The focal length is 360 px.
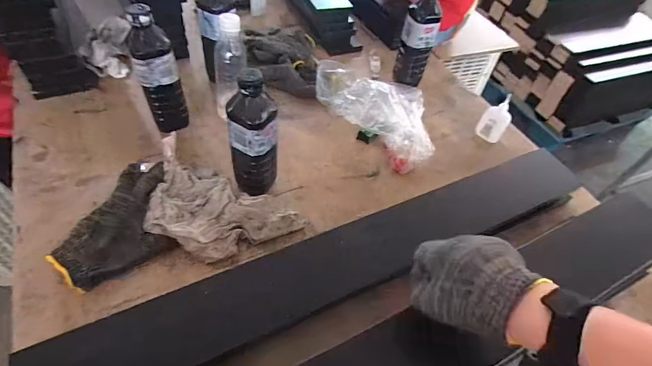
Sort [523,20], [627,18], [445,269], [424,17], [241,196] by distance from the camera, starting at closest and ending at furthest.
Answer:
[445,269], [241,196], [424,17], [523,20], [627,18]

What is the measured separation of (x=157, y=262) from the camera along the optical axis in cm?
48.5

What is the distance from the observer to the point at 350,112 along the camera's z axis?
680 mm

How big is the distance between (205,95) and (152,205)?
1.037 feet

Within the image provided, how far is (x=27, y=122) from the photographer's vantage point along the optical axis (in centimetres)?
61.5

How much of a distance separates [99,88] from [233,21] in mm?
322

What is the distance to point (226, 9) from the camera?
2.076 ft

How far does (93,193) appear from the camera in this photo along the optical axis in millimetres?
546

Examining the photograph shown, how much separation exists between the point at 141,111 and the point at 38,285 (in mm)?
344

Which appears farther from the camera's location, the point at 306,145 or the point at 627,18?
the point at 627,18

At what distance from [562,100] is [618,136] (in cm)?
58.9

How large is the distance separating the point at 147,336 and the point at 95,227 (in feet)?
0.66

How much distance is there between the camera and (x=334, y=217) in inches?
22.38

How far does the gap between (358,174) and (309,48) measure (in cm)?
35.9

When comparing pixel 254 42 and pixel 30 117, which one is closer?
pixel 30 117

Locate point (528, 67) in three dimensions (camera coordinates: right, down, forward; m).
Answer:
(1.019, -0.583, 1.839)

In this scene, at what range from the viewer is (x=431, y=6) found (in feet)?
2.27

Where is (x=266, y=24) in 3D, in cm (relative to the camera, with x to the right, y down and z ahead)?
(-15.5, -41.6, 95.8)

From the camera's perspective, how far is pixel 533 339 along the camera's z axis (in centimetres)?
27.8

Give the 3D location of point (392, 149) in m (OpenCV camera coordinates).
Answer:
(0.115, -0.057, 0.627)

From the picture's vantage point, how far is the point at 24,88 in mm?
630

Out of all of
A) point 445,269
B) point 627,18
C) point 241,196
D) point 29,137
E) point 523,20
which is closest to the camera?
point 445,269

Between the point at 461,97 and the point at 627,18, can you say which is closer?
the point at 461,97
